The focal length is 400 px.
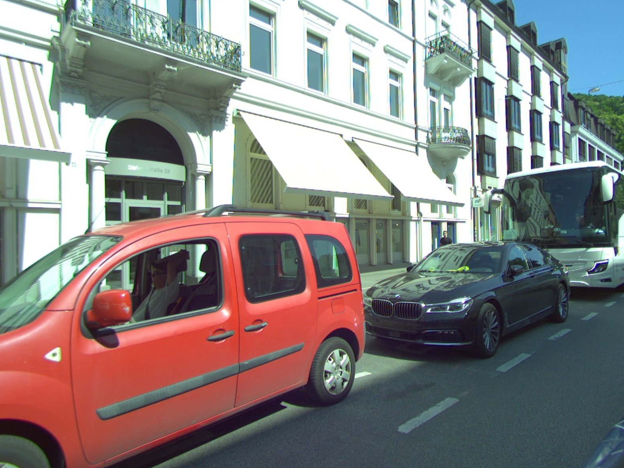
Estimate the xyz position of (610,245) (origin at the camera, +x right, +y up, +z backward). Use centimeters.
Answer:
(701, -26, -933)

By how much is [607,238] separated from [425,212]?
925 centimetres

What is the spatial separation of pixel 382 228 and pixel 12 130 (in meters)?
13.5

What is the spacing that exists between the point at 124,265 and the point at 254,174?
35.3ft

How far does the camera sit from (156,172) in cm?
1016

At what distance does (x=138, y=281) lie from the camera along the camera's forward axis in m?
4.02

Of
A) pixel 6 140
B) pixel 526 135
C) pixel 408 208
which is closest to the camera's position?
pixel 6 140

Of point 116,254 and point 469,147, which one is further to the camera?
point 469,147

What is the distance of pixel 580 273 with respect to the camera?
9605 mm

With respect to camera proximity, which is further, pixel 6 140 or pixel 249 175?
pixel 249 175

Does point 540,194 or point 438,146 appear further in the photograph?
point 438,146

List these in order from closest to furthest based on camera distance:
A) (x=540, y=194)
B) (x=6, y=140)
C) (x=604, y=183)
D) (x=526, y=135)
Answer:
(x=6, y=140)
(x=604, y=183)
(x=540, y=194)
(x=526, y=135)

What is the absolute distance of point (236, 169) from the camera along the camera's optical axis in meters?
11.6

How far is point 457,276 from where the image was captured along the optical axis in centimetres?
580

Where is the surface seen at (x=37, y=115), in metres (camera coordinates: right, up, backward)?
(-4.75, 1.98, -6.80)

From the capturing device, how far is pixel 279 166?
10276 millimetres

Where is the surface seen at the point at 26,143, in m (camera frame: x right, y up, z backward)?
(-4.42, 1.35, -6.08)

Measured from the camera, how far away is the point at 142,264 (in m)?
4.03

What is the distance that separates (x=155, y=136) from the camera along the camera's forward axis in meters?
10.6

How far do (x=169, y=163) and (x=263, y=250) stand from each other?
646 centimetres

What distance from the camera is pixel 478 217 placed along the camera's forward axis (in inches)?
877

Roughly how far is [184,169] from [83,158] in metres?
2.68

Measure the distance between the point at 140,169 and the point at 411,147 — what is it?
1208cm
